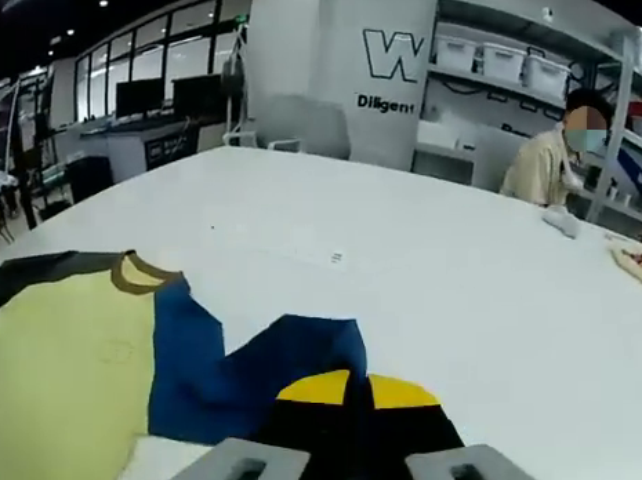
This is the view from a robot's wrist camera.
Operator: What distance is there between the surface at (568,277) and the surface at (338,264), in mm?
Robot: Approximately 439 mm.
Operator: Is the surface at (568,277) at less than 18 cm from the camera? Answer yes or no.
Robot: no
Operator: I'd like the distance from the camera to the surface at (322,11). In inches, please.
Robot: Roughly 76.6 in from the viewpoint.
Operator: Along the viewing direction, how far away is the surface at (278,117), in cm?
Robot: That's 206.8 cm.
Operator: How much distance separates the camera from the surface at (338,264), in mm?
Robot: I'd say 421 mm.
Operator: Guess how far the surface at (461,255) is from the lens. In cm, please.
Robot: Depth: 45.8 cm.
